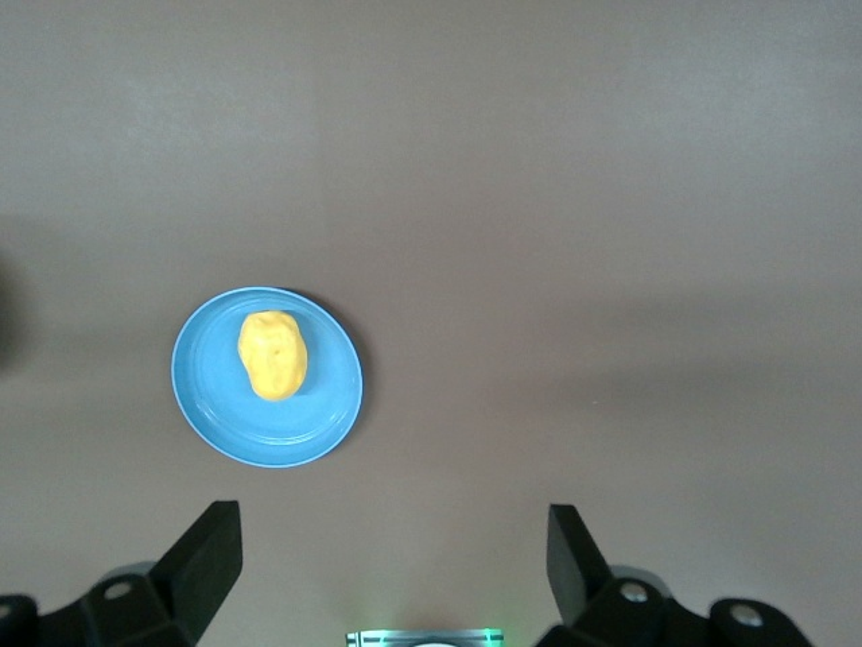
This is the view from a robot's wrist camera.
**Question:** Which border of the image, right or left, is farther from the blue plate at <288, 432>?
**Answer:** Right

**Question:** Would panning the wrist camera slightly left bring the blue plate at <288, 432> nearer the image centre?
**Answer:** Yes

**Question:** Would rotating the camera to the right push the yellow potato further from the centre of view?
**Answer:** Yes

